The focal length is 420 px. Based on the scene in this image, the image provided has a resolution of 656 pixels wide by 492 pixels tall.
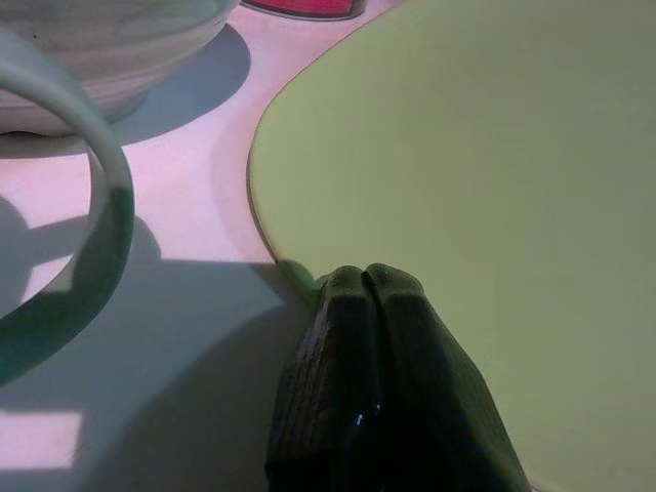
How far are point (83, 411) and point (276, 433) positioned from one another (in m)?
0.049

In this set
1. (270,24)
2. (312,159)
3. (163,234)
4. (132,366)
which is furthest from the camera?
(270,24)

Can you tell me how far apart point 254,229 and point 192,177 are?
29mm

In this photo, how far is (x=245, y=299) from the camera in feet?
0.354

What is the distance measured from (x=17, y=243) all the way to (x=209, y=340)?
0.181 ft

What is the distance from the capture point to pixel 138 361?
0.093 m

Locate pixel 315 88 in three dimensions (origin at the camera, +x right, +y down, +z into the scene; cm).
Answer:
(-0.7, -6.7, 17.1)

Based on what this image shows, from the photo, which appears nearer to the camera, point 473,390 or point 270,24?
point 473,390

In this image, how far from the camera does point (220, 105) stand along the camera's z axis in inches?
6.37

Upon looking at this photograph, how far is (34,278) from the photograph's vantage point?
0.096 meters

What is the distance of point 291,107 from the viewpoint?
162 millimetres

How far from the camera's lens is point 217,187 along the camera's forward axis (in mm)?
132

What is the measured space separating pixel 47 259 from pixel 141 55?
5.7cm

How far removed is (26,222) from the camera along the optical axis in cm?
10.9

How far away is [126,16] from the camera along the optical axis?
9.1 centimetres

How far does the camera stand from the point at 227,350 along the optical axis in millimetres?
99

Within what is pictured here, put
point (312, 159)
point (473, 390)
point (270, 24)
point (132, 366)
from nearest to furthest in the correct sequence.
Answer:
point (473, 390) → point (132, 366) → point (312, 159) → point (270, 24)

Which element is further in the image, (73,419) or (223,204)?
(223,204)

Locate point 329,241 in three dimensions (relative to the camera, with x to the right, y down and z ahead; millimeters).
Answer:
(-1, -2, 122)

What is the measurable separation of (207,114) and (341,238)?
78 mm

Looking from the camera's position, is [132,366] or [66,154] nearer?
[132,366]

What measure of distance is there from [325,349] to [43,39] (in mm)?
88

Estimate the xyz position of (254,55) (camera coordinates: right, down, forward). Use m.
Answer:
(-0.038, -0.092, 0.196)
